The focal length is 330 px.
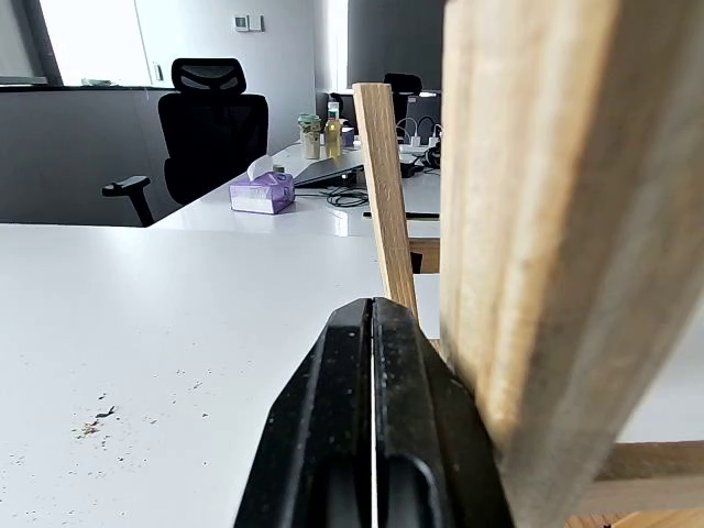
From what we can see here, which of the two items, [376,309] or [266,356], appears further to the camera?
[266,356]

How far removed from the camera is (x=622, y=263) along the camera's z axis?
0.155 ft

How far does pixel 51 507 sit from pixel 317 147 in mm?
1233

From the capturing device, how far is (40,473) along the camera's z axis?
22.0 centimetres

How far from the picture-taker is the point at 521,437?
0.205 ft

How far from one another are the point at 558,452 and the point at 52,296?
53.6 cm

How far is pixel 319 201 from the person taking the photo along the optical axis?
0.791 m

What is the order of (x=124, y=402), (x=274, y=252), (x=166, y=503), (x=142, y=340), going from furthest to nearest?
(x=274, y=252), (x=142, y=340), (x=124, y=402), (x=166, y=503)

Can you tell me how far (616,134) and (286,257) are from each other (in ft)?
1.663

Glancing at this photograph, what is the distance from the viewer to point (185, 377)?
300 millimetres

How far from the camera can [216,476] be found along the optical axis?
0.737 feet

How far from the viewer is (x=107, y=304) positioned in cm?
39.4

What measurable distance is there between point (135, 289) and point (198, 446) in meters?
0.270

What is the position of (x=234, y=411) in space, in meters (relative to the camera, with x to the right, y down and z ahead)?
(-0.104, 0.102, 0.269)

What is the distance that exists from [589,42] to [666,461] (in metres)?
0.118

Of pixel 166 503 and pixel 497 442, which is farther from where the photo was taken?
pixel 166 503

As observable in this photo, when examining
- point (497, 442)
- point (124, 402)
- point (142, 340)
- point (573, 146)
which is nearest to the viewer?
point (573, 146)

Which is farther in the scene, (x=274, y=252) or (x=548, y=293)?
(x=274, y=252)

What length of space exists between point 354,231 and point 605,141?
60.3 centimetres

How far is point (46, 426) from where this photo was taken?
25.1 cm

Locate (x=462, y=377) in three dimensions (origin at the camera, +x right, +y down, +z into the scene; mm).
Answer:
(21, 19, 70)

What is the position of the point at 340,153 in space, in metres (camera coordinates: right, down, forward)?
(-0.088, -0.493, 1.242)

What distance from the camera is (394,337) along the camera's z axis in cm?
7.5
